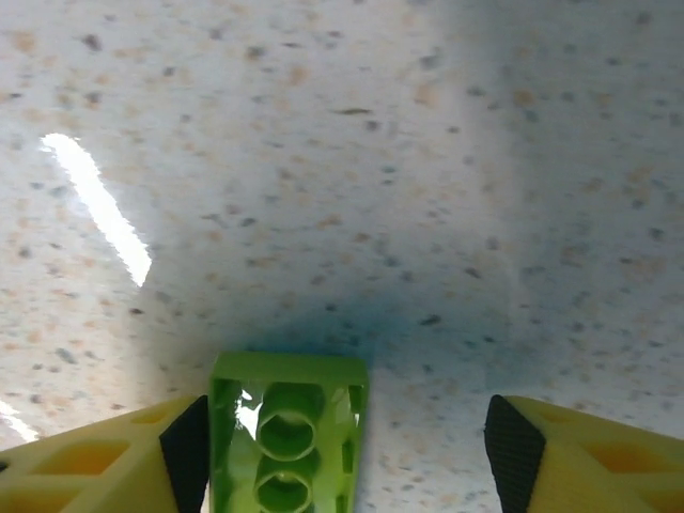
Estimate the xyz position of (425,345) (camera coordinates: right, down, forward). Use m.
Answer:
(0.019, 0.020, 0.097)

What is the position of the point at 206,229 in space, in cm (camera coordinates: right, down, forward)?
(-2.8, -0.6, 8.6)

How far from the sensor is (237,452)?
9.4 cm

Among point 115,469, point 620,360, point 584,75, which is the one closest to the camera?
point 115,469

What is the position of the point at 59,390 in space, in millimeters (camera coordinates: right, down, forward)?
(-65, 30, 95)

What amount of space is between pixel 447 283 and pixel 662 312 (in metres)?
0.05

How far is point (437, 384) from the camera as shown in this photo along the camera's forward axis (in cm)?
10.1

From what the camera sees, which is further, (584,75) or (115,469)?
(584,75)

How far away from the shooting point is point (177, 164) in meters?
0.08

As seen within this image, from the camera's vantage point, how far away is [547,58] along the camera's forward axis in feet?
0.26

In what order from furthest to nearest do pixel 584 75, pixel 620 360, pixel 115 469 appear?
pixel 620 360 → pixel 584 75 → pixel 115 469

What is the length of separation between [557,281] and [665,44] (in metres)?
0.05

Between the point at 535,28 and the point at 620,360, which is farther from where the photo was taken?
the point at 620,360

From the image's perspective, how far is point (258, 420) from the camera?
0.09 metres

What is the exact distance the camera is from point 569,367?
10.2cm

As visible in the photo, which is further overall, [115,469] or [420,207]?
[420,207]

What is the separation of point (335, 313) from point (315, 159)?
34mm

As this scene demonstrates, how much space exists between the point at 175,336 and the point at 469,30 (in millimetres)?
87

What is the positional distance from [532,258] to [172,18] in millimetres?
86

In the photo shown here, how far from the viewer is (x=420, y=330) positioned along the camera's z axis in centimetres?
9.6

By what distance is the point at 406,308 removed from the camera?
94 millimetres

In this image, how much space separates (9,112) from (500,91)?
0.09 meters

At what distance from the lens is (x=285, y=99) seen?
79 millimetres

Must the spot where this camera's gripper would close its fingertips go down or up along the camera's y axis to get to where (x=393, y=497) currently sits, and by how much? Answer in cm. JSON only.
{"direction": "down", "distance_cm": 2.9}

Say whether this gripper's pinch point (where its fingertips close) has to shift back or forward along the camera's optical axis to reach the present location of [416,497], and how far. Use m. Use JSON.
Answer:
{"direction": "forward", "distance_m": 0.018}

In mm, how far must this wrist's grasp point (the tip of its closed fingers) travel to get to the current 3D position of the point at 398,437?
20

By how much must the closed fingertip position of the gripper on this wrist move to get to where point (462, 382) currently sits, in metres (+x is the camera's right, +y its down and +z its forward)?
(0.027, -0.005, 0.008)
